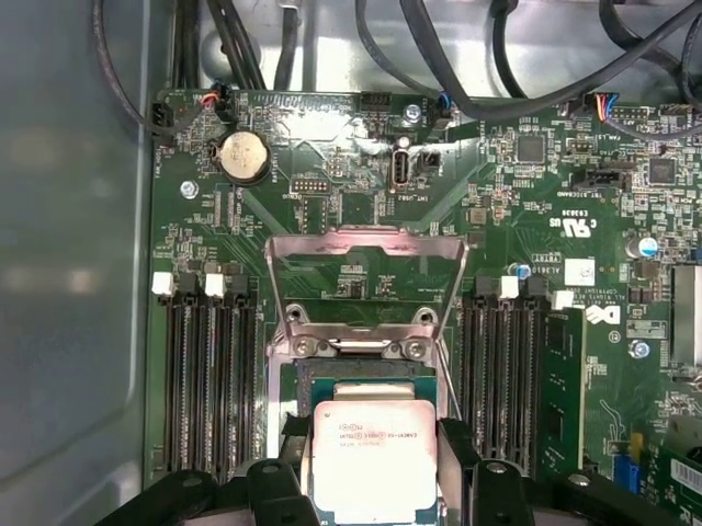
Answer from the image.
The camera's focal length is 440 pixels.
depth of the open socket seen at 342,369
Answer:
15.9 centimeters
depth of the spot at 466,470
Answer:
11.0 centimeters
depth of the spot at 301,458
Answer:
11.8 centimeters
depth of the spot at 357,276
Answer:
18.6 centimeters
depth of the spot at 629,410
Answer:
18.6 centimeters
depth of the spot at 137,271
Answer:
17.9 centimeters
